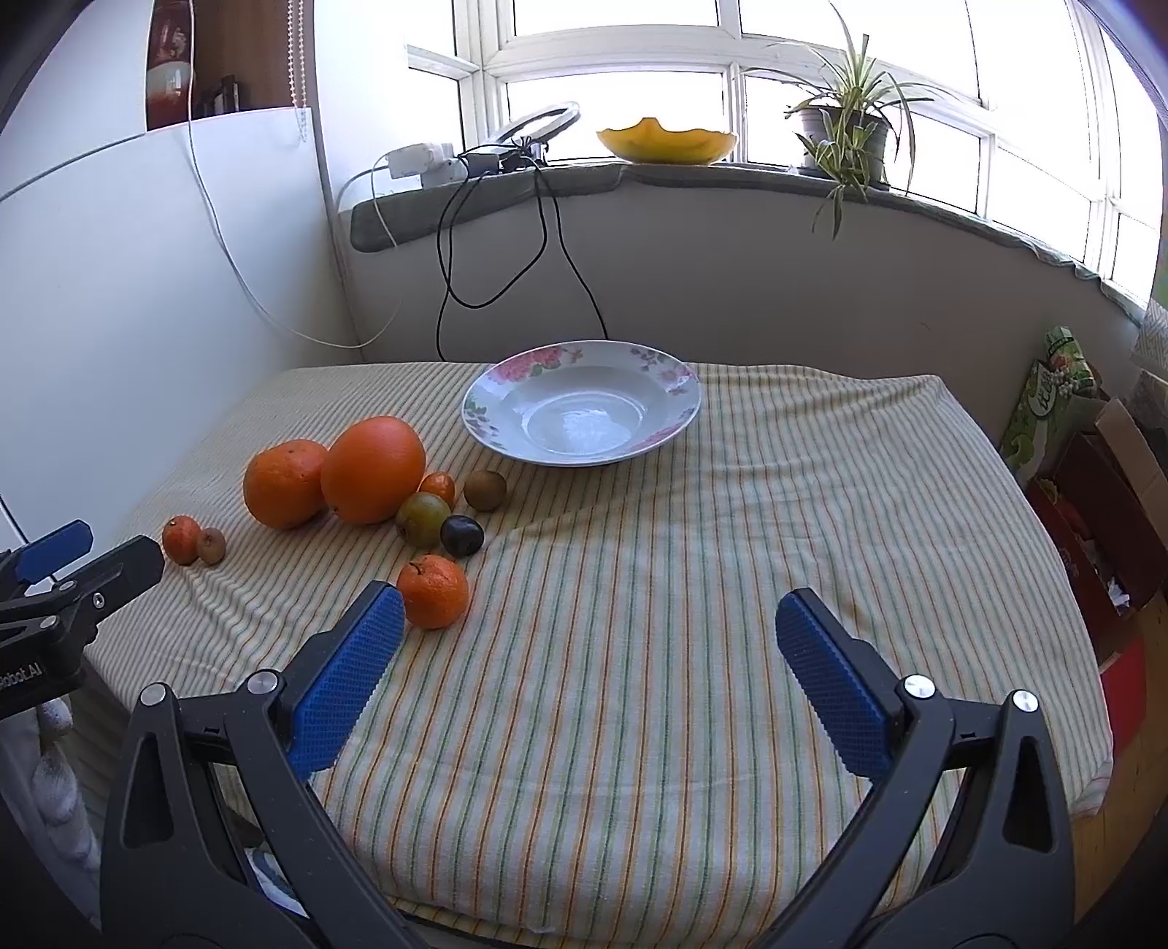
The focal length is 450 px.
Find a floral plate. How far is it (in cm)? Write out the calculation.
Location: (585, 403)
Opposite edges: (461, 409), (701, 397)
Apparent size = sqrt((701 - 461)^2 + (409 - 397)^2) = 240 px
Real size ≈ 17.3 cm
Depth = focal length * real size / apparent size = 450 * 17.3 / 240 = 32.4 cm
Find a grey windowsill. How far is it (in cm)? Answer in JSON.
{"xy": [411, 212], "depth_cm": 53.0}
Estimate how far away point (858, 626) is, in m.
0.186
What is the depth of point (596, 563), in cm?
23.6
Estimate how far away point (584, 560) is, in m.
0.239
